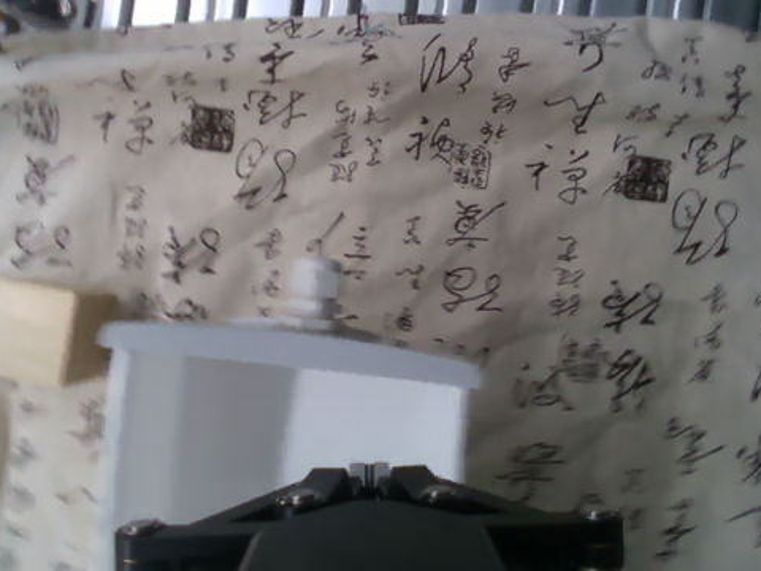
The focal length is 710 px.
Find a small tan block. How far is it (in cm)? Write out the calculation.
Location: (37, 322)
Endpoints: (35, 382), (50, 288)
Apparent size = sqrt((50 - 35)^2 + (382 - 288)^2) = 95 px
True size: about 5.8 cm
Depth = focal length * true size / apparent size = 710 * 5.8 / 95 = 43.3 cm
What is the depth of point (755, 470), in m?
0.486
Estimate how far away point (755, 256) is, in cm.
48.8
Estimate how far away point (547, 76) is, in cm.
46.2
